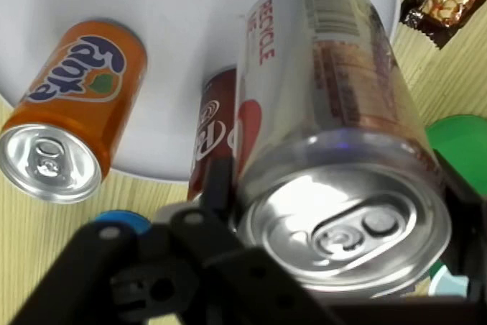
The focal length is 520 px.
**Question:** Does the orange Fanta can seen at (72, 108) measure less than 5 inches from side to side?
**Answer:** Yep.

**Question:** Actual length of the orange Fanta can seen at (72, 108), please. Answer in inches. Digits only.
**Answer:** 4.5

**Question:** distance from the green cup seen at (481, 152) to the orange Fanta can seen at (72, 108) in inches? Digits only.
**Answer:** 9.4

